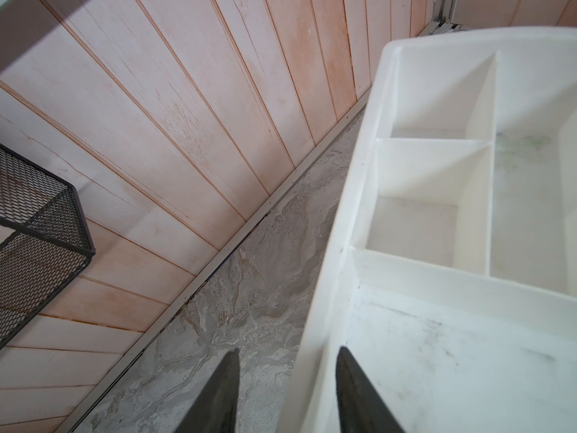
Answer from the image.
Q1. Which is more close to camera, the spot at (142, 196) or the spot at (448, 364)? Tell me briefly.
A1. Closer: the spot at (448, 364)

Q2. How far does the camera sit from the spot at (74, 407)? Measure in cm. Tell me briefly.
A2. 42.7 centimeters.

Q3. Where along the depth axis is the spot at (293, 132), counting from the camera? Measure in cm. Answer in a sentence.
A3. The depth is 44.9 centimeters.

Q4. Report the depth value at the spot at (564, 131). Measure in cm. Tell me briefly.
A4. Depth: 14.9 centimeters.

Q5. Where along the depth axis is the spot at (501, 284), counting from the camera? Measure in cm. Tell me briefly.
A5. Close to 8.8 centimeters.

